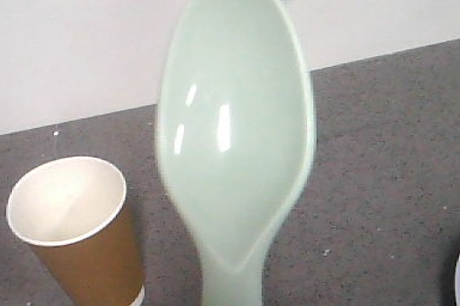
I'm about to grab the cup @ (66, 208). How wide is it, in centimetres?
Maybe 7.5 cm.

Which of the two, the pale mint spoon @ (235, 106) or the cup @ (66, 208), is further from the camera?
The cup is farther.

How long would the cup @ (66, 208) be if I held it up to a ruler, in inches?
Maybe 5.3 in.

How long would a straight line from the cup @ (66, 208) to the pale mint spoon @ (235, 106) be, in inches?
About 13.4 in apart.

